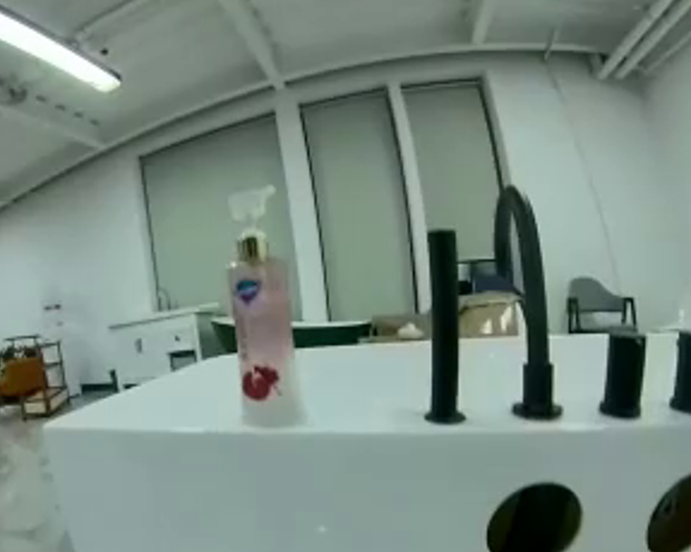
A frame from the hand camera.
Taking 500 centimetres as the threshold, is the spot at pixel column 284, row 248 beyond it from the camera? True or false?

False.

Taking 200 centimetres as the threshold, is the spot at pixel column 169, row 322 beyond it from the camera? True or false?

True.

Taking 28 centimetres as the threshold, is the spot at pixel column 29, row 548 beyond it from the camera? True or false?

True.

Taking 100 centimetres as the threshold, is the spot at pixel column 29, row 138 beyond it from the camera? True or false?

True.

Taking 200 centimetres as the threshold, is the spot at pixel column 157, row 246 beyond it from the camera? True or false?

True.

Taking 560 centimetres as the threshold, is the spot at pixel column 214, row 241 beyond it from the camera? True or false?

False.

